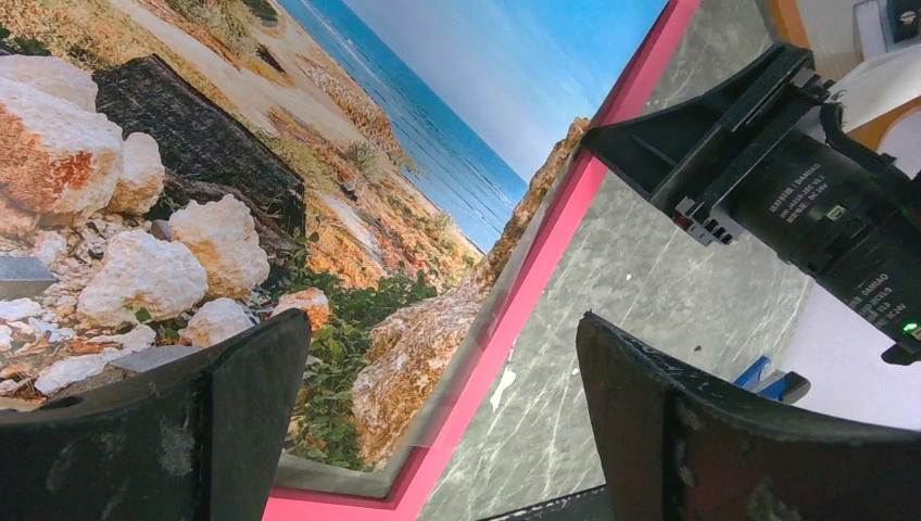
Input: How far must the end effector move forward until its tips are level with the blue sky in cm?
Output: 17.3cm
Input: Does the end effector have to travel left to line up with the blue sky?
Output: No
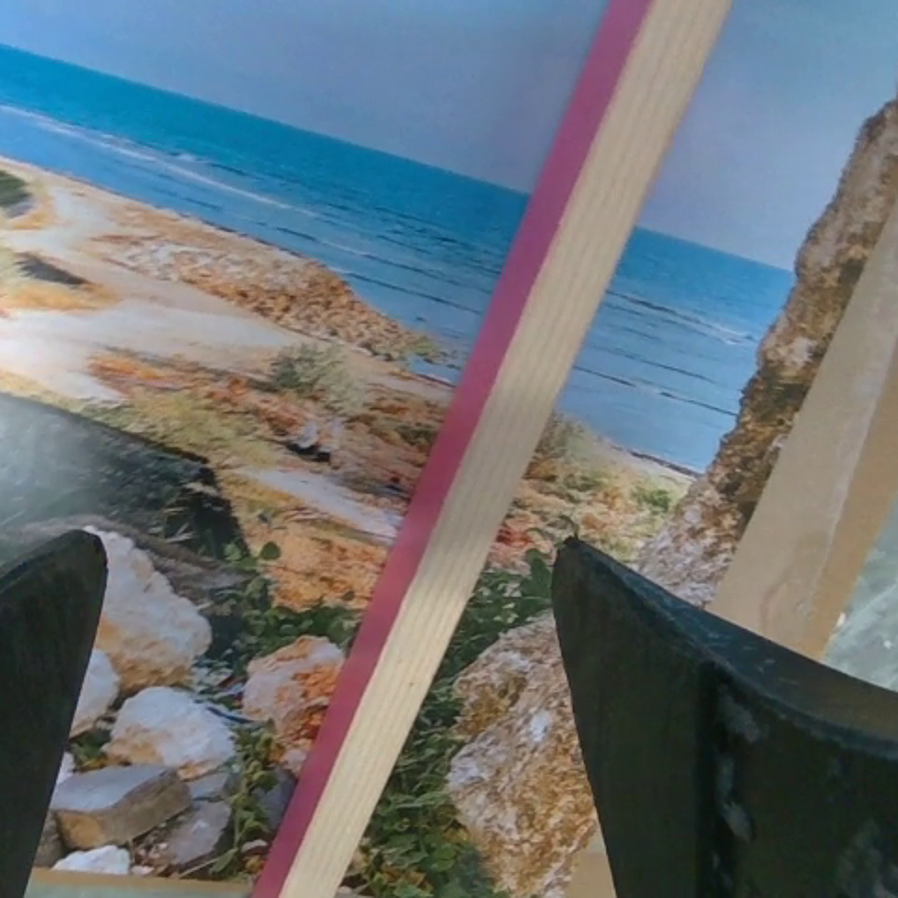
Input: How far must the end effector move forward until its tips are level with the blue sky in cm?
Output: 7.8cm
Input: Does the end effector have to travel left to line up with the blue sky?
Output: No
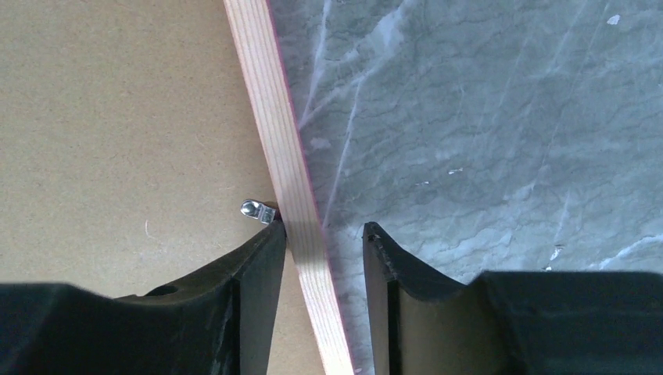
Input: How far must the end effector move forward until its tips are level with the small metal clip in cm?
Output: 0.7cm
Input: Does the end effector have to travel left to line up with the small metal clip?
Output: Yes
